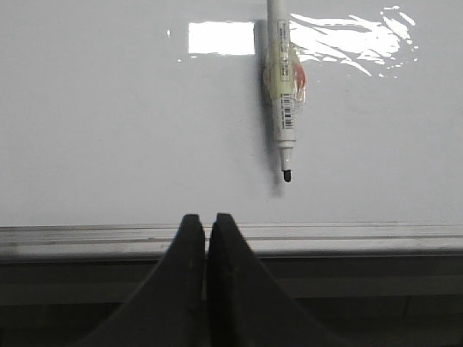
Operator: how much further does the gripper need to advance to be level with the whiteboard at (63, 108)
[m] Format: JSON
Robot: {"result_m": 0.177}
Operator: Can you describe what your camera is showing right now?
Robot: A pale pen-like marker with a black tip is in front of a glossy white panel with a greyish strip along its lower edge, and a dark shape sticks up from the bottom of the view.
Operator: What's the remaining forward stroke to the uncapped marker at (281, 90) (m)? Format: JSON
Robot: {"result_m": 0.178}
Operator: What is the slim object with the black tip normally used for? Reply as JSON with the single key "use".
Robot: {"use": "writing or drawing"}
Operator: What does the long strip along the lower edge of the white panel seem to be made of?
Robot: It seems to be made of metal.
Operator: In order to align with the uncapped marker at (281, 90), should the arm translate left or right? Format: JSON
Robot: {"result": "right"}
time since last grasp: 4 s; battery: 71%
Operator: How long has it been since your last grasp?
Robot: It has been 4 seconds since my last grasp.
